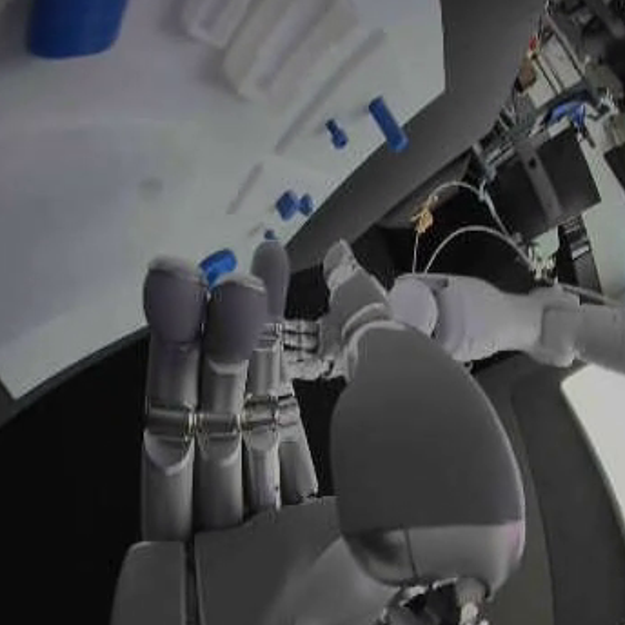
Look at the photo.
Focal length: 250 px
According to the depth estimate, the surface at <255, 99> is 132 millimeters from the camera.
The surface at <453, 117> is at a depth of 318 millimeters.
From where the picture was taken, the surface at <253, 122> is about 148 millimeters away.
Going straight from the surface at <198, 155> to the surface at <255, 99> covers 45 millimeters.
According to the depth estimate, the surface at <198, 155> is 140 millimeters from the camera.
